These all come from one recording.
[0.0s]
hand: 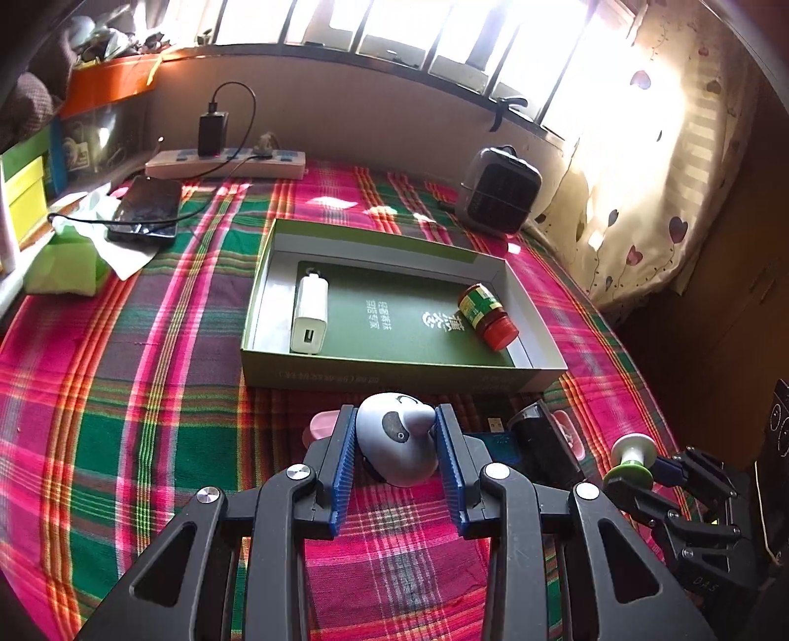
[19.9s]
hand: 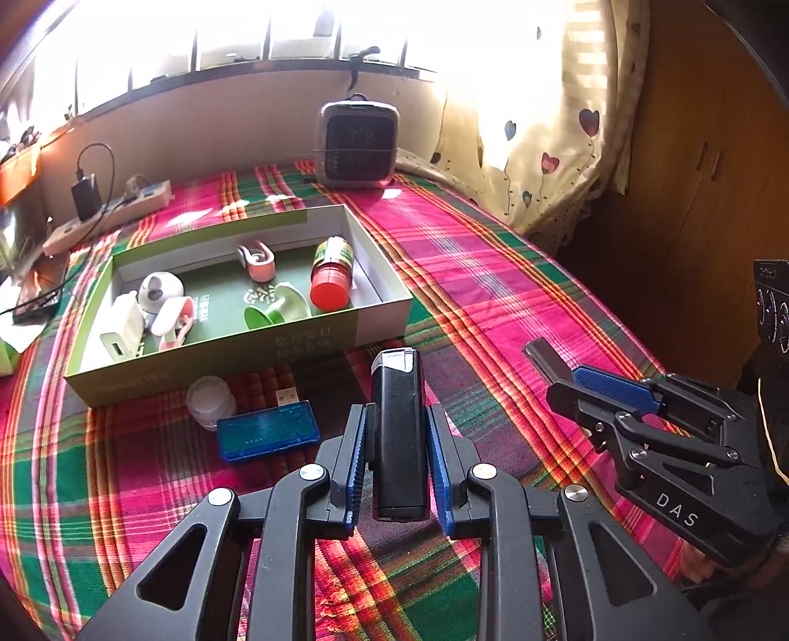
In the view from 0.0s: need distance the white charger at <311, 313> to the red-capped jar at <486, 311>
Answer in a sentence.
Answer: A straight line from the white charger at <311, 313> to the red-capped jar at <486, 311> would be 14.6 cm long.
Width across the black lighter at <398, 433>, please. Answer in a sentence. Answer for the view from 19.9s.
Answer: The breadth of the black lighter at <398, 433> is about 1.8 cm.
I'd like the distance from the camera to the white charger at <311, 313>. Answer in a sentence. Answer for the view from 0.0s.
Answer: Along the camera's viewing axis, the white charger at <311, 313> is 17.7 cm out.
